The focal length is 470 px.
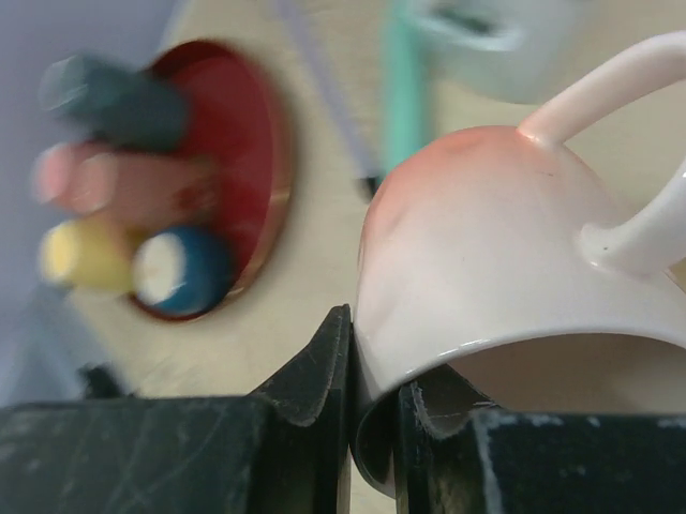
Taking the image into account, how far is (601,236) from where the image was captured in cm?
8.5

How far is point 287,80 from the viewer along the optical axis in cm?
45.0

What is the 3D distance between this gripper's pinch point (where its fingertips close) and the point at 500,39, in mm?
219

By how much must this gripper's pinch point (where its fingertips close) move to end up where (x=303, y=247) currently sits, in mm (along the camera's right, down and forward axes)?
(-44, -36, 278)

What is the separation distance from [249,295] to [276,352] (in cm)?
6.4

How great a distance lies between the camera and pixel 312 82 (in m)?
0.433

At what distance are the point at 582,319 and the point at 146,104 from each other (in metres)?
0.514

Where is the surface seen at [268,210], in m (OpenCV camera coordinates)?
(-0.065, -0.041, 0.418)

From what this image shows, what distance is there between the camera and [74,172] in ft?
1.515

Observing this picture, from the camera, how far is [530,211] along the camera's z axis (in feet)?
0.310

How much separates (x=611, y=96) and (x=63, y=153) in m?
0.492

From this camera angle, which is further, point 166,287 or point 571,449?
point 166,287

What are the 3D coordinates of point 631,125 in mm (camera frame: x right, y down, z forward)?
(185, -84, 284)

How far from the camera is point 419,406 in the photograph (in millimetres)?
74

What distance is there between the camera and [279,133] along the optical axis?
41.8 centimetres

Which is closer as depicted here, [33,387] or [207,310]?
[207,310]

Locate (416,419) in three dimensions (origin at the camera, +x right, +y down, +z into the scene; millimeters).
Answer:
(11, 24, 69)

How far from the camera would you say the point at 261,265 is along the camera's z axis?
0.438 m

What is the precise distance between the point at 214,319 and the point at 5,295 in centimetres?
38.6

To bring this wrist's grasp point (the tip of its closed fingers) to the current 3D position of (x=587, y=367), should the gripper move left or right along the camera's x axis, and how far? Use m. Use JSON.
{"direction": "right", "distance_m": 0.065}

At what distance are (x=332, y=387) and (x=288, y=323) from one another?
348 millimetres

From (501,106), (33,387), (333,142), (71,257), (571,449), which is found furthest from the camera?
(33,387)

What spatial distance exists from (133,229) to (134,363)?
0.175 m

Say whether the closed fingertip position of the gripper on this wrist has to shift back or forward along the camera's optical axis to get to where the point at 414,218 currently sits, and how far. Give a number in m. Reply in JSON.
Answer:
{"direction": "back", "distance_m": 0.040}

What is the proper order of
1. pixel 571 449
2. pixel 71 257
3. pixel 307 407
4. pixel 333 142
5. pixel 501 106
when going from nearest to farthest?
pixel 571 449
pixel 307 407
pixel 501 106
pixel 333 142
pixel 71 257

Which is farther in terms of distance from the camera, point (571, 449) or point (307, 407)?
point (307, 407)

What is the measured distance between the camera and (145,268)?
0.441 meters
